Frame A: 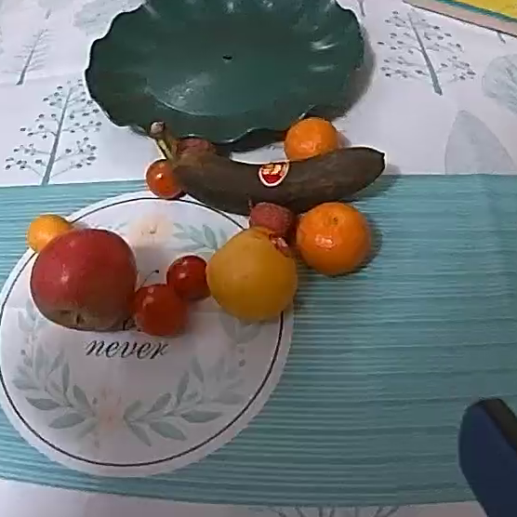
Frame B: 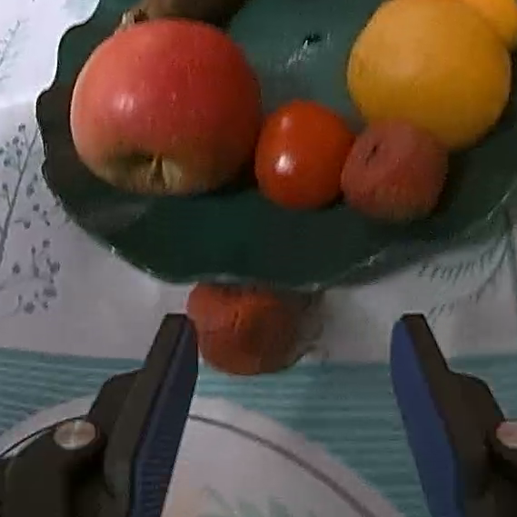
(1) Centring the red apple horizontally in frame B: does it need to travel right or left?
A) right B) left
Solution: A)
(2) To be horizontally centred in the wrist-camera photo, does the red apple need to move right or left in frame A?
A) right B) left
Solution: A)
